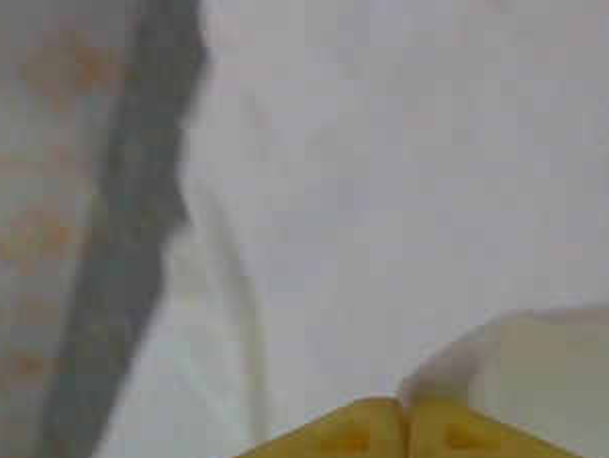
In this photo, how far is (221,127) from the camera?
40.5cm

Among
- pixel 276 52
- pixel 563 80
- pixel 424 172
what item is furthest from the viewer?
pixel 276 52

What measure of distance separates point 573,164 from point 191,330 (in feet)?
0.92

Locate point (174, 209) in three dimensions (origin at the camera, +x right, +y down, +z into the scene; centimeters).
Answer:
(-7.1, -1.2, 46.3)

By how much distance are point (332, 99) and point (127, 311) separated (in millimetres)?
268

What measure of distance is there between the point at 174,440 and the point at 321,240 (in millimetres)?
212

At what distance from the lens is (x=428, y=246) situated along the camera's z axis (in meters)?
0.29

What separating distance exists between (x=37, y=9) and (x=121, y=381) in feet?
0.81

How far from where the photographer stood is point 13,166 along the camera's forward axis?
51.6 cm

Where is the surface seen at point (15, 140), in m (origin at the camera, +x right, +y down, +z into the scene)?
(-0.172, -0.055, 0.502)

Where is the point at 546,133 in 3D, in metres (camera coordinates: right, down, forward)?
(0.074, -0.029, 0.236)

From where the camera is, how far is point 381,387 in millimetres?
325

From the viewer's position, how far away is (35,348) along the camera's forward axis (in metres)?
0.66

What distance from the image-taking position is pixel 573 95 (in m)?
0.23

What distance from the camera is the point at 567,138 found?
230 millimetres

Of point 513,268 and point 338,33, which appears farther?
point 338,33

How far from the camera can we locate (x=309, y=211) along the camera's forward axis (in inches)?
13.77

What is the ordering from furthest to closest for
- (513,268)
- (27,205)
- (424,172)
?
1. (27,205)
2. (424,172)
3. (513,268)

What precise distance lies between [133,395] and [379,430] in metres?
0.48

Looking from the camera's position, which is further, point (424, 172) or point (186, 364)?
point (186, 364)

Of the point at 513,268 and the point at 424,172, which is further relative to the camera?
the point at 424,172

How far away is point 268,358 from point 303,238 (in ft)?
0.23

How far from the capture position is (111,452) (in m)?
0.59
